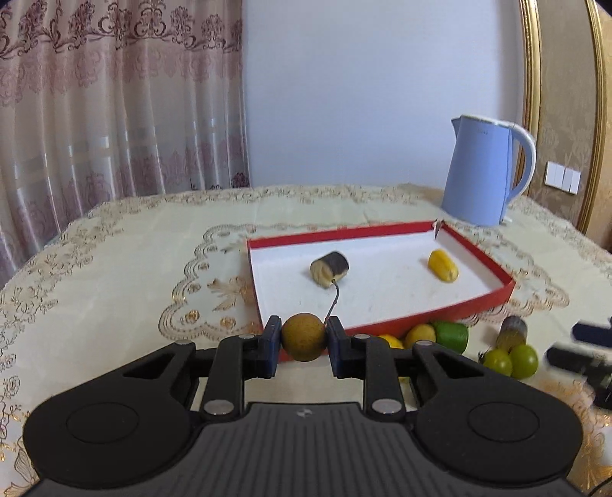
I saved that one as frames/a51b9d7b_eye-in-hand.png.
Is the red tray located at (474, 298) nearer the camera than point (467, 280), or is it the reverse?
The red tray located at (474, 298).
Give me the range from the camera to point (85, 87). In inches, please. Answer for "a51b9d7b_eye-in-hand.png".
22.5 inches.
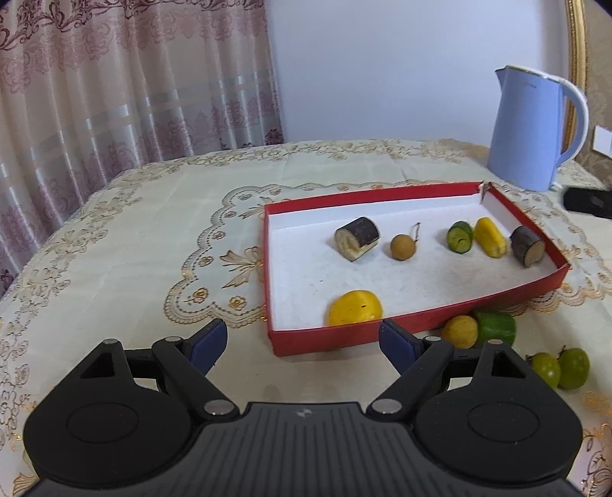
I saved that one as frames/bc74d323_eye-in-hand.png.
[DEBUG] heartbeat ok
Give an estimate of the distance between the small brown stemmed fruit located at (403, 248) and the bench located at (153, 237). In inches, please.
13.1 inches.
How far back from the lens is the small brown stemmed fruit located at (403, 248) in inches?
10.9 inches.
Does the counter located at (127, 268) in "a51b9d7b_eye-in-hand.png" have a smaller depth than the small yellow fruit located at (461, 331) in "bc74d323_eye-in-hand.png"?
No.
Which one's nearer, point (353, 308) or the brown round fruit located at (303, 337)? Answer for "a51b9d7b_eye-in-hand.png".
The brown round fruit located at (303, 337).
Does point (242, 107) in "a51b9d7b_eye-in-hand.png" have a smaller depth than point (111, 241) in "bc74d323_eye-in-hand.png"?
No.
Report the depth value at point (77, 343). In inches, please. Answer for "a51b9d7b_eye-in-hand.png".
9.5 inches.
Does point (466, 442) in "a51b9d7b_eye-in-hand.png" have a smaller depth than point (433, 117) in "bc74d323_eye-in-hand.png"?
Yes.
